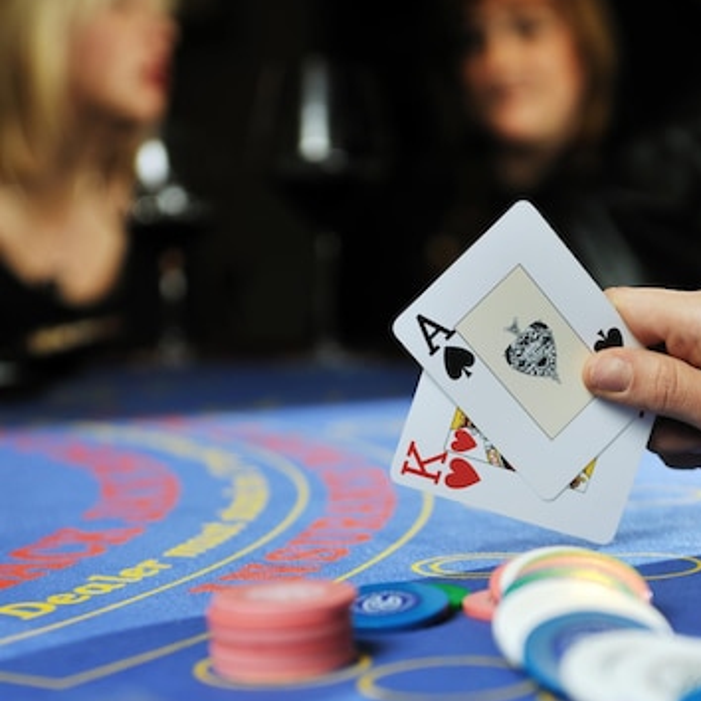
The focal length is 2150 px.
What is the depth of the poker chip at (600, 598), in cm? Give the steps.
Opposite edges: (496, 644), (653, 605)
True size ≈ 5.1 cm
Apparent size = sqrt((653 - 496)^2 + (644 - 605)^2) = 162 px
Depth = focal length * true size / apparent size = 2150 * 5.1 / 162 = 67.7 cm
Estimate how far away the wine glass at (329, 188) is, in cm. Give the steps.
Opposite edges: (261, 78), (335, 340)
True size ≈ 25.4 cm
Apparent size = sqrt((335 - 261)^2 + (340 - 78)^2) = 272 px
Depth = focal length * true size / apparent size = 2150 * 25.4 / 272 = 200.8 cm
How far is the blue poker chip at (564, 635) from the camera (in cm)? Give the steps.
Opposite edges: (541, 687), (627, 617)
True size ≈ 3.4 cm
Apparent size = sqrt((627 - 541)^2 + (687 - 617)^2) = 111 px
Depth = focal length * true size / apparent size = 2150 * 3.4 / 111 = 65.9 cm
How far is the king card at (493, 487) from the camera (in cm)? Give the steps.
Opposite edges: (405, 418), (632, 487)
True size ≈ 8.9 cm
Apparent size = sqrt((632 - 405)^2 + (487 - 418)^2) = 237 px
Depth = focal length * true size / apparent size = 2150 * 8.9 / 237 = 80.7 cm
